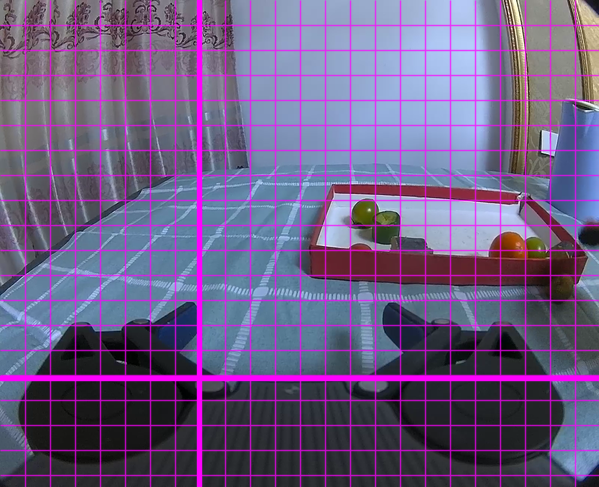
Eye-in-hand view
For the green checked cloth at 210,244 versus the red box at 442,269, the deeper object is the green checked cloth.
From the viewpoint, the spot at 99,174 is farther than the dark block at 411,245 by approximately 0.50 m.
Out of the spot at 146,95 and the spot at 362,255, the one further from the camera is the spot at 146,95.
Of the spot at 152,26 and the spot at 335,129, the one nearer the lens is the spot at 152,26.
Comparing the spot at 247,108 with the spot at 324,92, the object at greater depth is the spot at 247,108.
